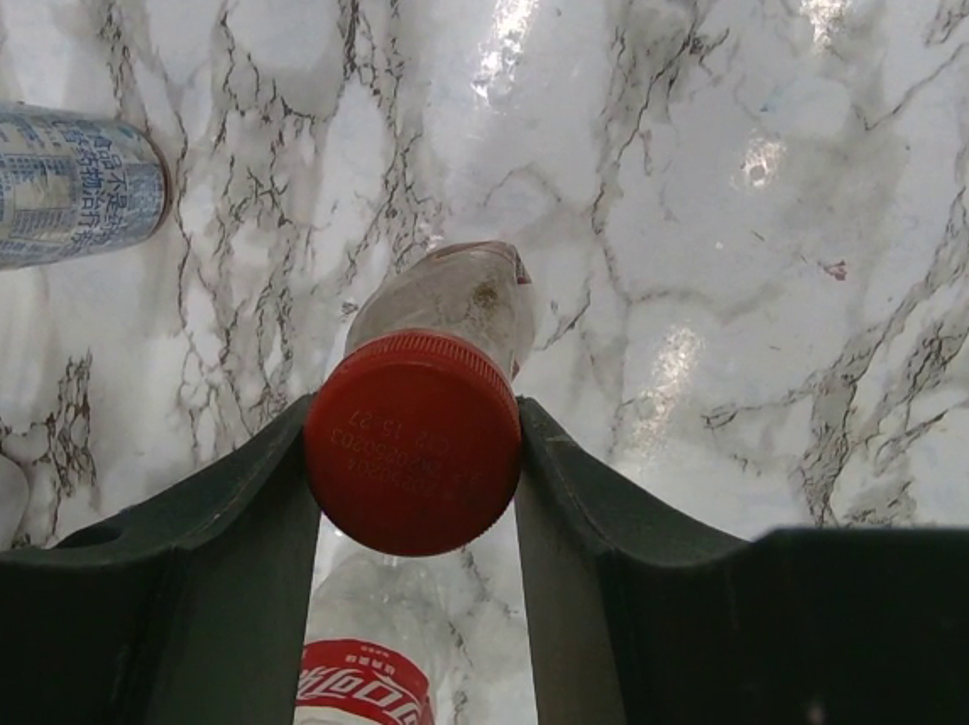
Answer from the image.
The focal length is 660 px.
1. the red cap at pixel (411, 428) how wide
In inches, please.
1.5
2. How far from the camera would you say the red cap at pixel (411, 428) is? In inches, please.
4.7
